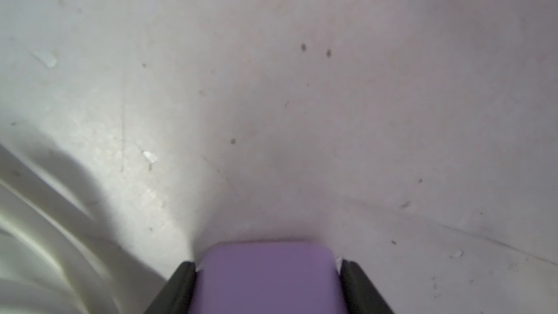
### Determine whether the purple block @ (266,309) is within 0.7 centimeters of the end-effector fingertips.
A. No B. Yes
A

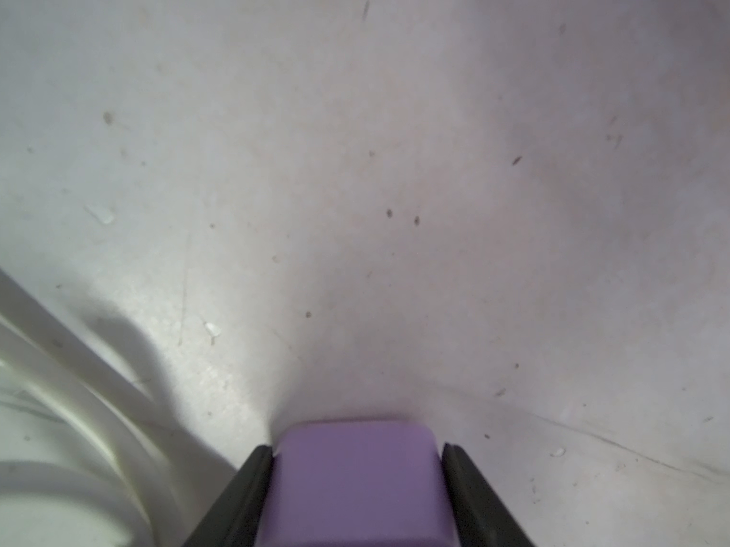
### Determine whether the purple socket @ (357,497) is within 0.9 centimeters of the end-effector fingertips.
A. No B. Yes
A

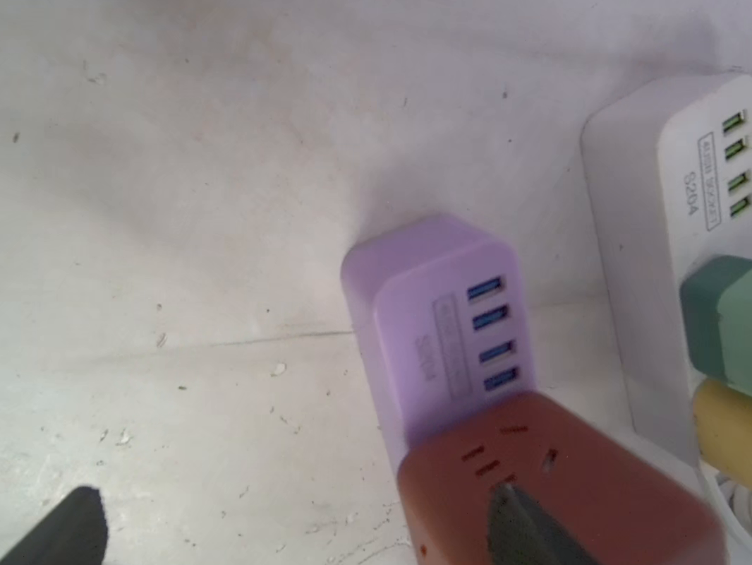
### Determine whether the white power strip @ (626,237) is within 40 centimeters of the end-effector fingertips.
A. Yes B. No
A

